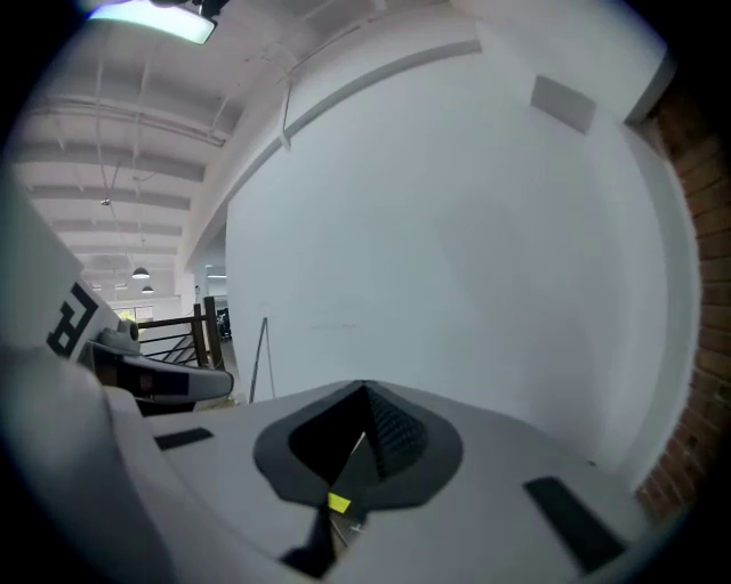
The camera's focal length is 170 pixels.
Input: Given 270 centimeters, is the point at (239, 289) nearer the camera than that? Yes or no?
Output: Yes.
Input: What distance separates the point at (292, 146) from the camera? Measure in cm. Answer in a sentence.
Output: The point at (292, 146) appears at a camera distance of 85.8 centimeters.
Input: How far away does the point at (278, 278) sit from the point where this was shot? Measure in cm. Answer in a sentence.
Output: The point at (278, 278) lies at roughly 90.0 centimeters from the camera.
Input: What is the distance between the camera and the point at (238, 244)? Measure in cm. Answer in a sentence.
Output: The camera is separated from the point at (238, 244) by 120.0 centimeters.
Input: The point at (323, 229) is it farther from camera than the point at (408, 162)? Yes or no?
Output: Yes.
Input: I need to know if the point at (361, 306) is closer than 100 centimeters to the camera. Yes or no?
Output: Yes.
